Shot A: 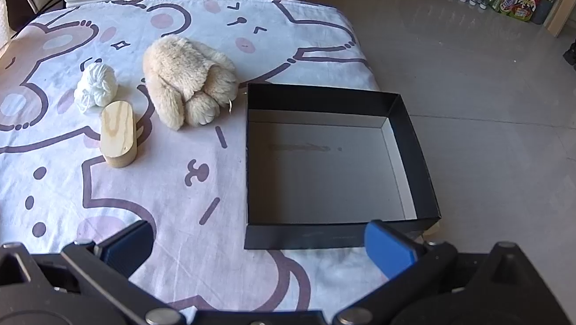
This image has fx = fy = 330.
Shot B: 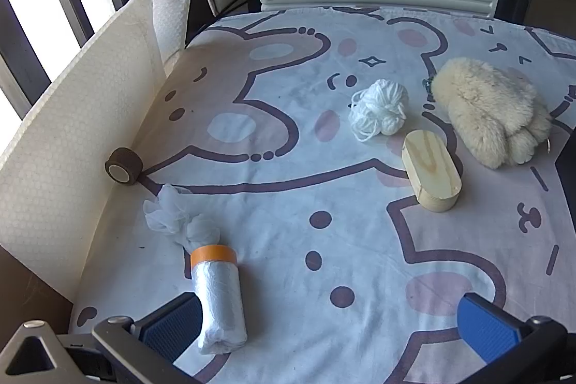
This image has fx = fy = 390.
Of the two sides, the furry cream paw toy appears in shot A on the left.
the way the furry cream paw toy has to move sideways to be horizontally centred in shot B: left.
